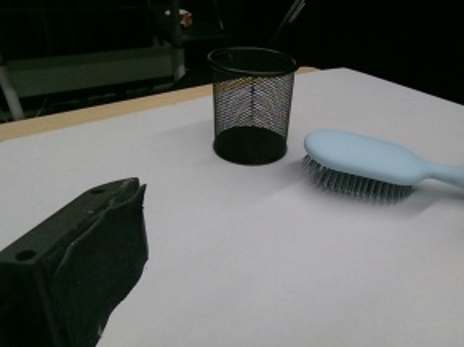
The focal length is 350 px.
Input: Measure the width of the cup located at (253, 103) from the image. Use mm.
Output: 76 mm
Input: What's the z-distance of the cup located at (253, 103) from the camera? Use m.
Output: 0.32 m
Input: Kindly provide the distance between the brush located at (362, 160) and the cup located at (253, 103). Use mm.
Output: 114 mm
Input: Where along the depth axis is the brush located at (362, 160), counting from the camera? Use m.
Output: 0.32 m
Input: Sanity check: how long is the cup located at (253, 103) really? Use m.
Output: 0.13 m
